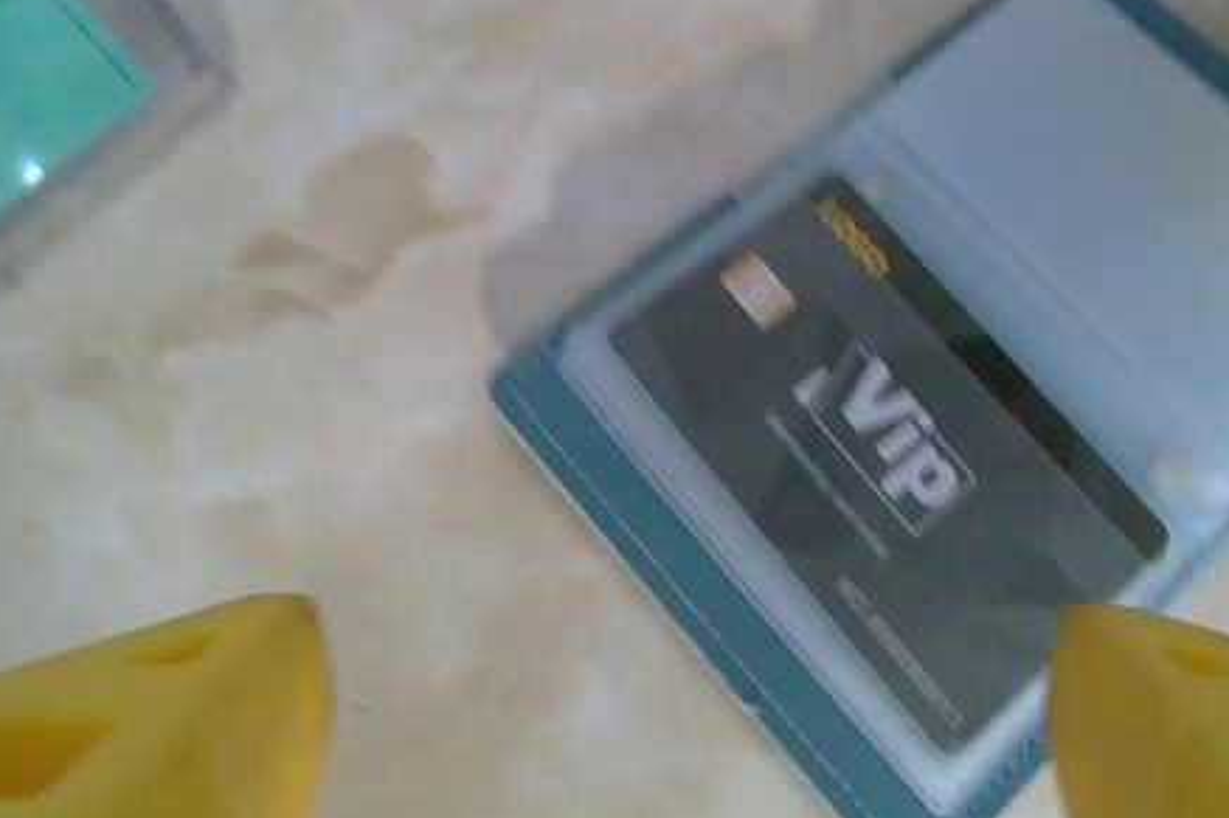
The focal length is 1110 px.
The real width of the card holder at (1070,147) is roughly 0.099 m.
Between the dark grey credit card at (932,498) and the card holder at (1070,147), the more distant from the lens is the card holder.
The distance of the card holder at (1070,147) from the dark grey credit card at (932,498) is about 0.076 m.
